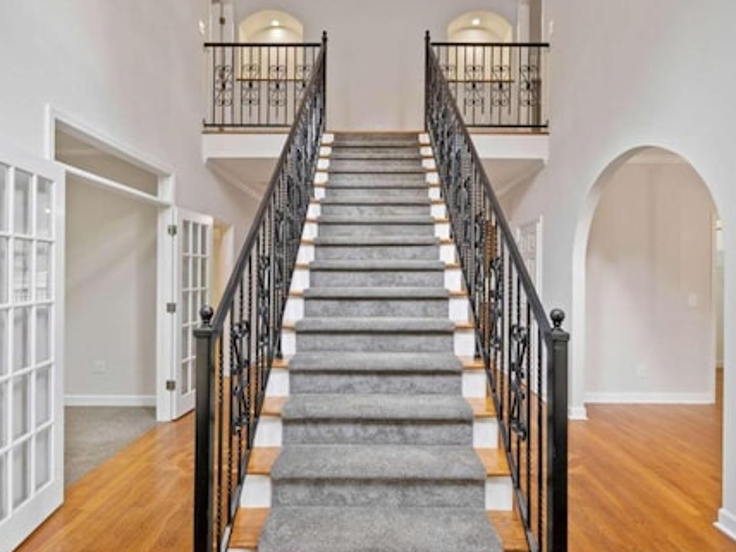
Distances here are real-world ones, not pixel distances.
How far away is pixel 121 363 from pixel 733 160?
530 centimetres

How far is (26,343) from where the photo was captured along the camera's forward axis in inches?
107

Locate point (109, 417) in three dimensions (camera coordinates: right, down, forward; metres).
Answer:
(-2.38, 1.30, 4.94)

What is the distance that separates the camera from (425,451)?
2.45 m

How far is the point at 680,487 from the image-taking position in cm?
331

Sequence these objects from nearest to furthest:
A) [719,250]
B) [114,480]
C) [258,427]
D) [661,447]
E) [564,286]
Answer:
[258,427]
[114,480]
[661,447]
[564,286]
[719,250]

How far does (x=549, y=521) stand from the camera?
1.80m

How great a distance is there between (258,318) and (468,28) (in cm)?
686

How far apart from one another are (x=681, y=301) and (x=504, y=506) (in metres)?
4.36

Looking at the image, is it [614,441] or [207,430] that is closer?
[207,430]

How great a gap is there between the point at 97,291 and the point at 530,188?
485cm

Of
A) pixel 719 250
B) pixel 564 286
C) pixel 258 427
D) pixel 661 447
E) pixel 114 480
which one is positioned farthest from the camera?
pixel 719 250

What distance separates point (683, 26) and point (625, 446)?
2.97 metres

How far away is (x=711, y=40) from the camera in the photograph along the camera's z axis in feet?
9.59

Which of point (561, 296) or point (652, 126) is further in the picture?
point (561, 296)

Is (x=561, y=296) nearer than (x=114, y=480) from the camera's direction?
No

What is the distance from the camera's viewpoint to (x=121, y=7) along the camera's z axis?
381 cm

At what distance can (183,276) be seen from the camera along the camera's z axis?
4890mm

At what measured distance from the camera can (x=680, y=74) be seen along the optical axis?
323cm

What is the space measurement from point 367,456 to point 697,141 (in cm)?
256

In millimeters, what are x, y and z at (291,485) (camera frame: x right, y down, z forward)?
(-324, 891, 2258)

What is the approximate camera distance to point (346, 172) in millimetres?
4950

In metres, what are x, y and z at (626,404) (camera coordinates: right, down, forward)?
(2.68, 1.34, 5.47)
